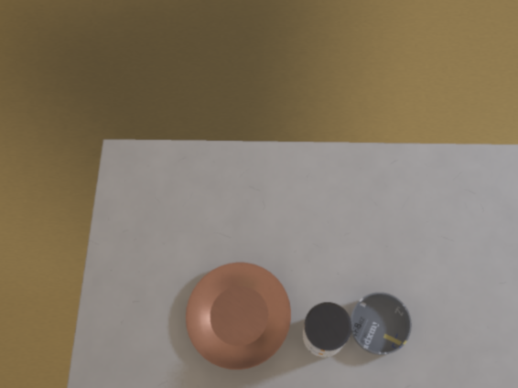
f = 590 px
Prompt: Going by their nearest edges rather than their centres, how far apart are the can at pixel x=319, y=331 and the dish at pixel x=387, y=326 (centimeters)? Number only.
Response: 0.9

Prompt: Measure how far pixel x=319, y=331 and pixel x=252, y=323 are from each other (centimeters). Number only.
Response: 15.7

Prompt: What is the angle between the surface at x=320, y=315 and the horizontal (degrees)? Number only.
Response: 0

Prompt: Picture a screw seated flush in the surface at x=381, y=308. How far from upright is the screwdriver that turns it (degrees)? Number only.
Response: 0

